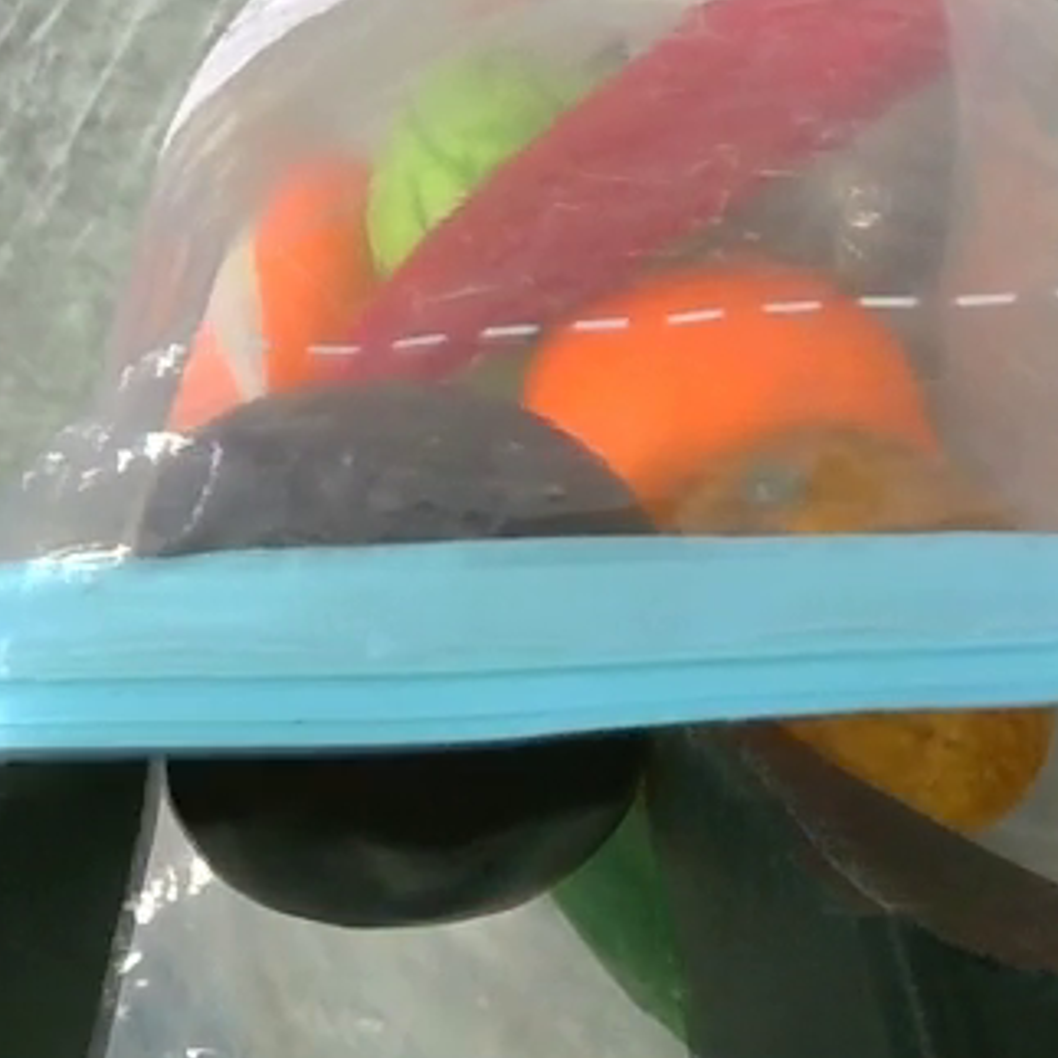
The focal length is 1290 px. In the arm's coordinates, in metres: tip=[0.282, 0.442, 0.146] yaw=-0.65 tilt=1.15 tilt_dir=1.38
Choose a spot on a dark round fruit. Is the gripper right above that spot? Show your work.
Dark round fruit: at (358, 840)
Going straight down, the gripper lands at: (904, 662)
Error right in the picture ~ 0.014 m (measured parallel to the ground, though from here the point appears left of the landing spot)
Error up in the picture ~ -0.013 m
Picture right, in the arm's axes = (cos(yaw), sin(yaw)) = (cos(-0.65), sin(-0.65)) = (0.796, -0.605)
Picture up, in the arm's axes = (-sin(yaw), cos(yaw)) = (0.605, 0.796)
Move = error right * picture right + error up * picture up = 0.014 * (0.796, -0.605) + (-0.013) * (0.605, 0.796) = (0.003, -0.019) m
Target = tip + move = (0.282, 0.442) + (0.003, -0.019) = (0.285, 0.423) m
Length of the move = sqrt(0.003**2 + (-0.019)**2) = 0.019 m
Lined up (within 0.02 m)? 0.019 < 0.02, so yes
